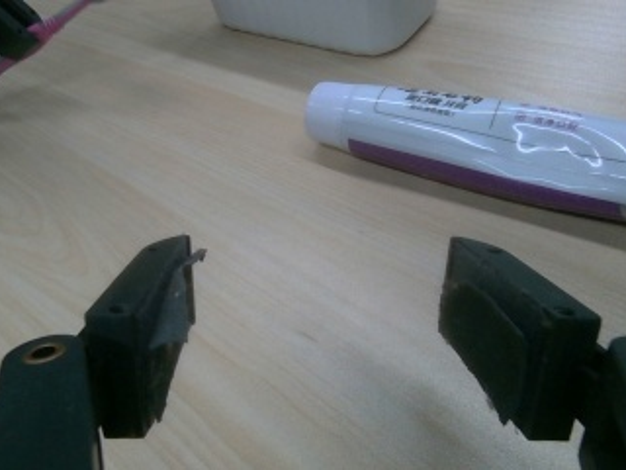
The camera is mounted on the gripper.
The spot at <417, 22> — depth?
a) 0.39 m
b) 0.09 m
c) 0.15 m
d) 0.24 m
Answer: d
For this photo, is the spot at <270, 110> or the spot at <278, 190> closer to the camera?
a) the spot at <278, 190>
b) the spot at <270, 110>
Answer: a
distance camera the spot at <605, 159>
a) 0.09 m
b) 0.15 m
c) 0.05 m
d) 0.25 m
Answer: b
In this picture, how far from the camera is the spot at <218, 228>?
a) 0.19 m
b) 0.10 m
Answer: a
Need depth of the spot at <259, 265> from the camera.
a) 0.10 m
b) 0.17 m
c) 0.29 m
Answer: b
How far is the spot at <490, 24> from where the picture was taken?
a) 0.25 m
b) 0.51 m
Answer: a
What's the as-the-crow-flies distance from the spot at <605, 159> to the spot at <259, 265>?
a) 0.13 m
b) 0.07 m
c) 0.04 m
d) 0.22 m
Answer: a
